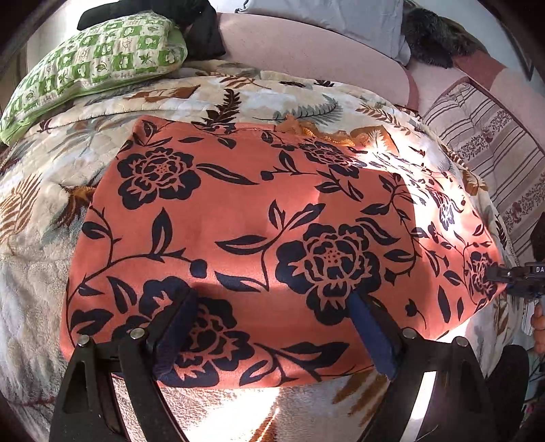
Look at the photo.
Which of the two, pixel 202,215 or the pink cushion at 313,57, is further from the camera?

The pink cushion at 313,57

Please tell me the depth of pixel 143,122 as seen from the camera. Measure in mm.

~170 mm

Which has the larger distance to the camera, pixel 147,254 or pixel 202,141?

Pixel 202,141

Is pixel 121,126 nearer than 100 mm to the camera or not?

No

Say whether pixel 206,168 sits closer to the lens than pixel 113,141 does.

Yes

